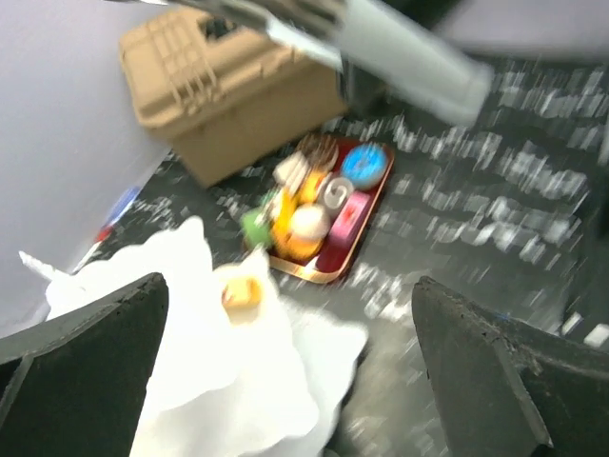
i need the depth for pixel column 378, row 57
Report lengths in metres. Approximately 0.184 m.
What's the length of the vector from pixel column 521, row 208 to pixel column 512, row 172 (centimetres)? ~6.2 cm
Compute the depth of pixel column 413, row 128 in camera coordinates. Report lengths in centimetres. Pixel column 413, row 128 sits about 68.1 cm away.
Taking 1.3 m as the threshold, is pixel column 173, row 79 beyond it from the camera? no
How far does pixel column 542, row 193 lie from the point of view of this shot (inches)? Somewhere near 22.0 in.
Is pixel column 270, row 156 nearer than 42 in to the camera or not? yes
